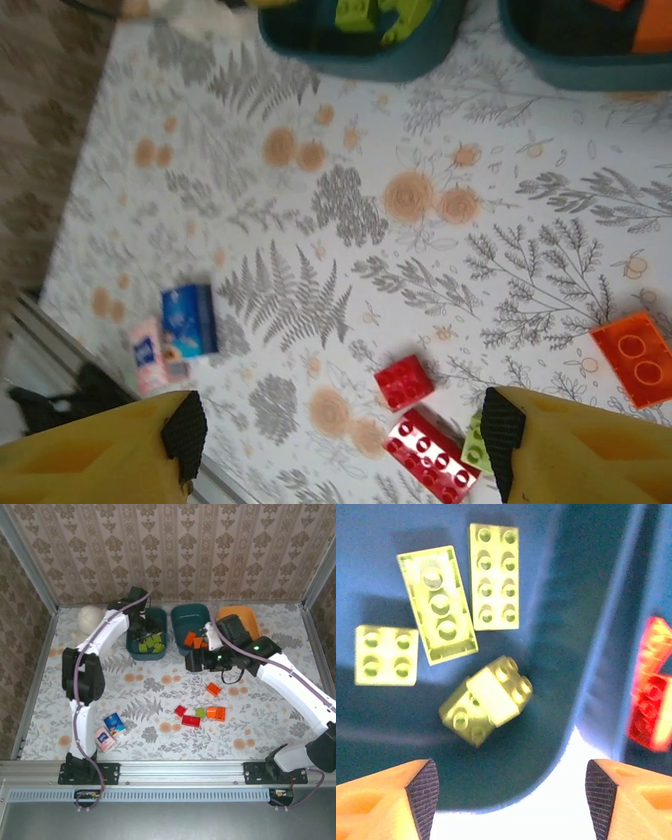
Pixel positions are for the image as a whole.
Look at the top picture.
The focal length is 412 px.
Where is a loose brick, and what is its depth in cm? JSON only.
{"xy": [405, 381], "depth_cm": 30.0}
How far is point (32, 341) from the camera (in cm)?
60.6
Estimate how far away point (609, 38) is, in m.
0.267
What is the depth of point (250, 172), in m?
0.419
